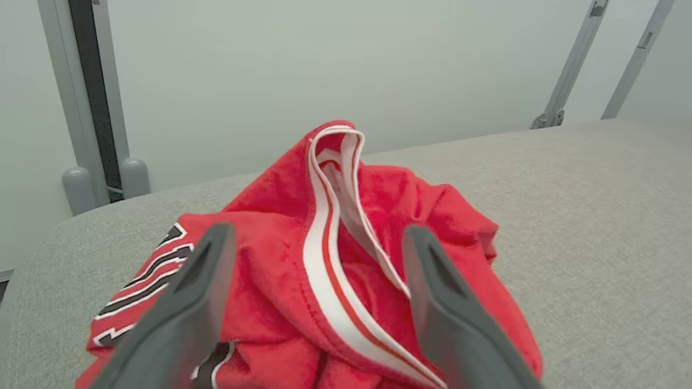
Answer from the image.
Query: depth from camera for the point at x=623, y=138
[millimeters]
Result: approximately 646 millimeters
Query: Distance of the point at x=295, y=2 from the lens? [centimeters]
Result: approximately 63.8 centimeters
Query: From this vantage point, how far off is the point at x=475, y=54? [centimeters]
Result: approximately 88.6 centimeters
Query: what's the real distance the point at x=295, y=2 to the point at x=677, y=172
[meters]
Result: approximately 0.569 meters
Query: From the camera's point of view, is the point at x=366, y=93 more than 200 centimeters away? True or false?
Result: false
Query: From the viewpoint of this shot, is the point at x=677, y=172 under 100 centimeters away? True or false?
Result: true
